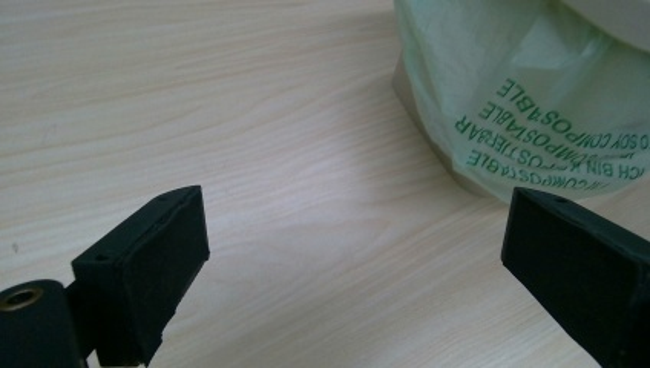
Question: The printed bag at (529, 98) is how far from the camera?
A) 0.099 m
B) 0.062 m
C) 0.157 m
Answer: C

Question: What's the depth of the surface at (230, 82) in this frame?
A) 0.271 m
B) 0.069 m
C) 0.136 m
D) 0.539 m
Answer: A

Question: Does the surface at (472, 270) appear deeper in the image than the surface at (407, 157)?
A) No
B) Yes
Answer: A

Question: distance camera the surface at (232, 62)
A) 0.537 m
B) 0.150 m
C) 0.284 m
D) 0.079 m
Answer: C

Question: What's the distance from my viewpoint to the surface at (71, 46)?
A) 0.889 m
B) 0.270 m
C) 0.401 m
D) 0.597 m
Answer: B

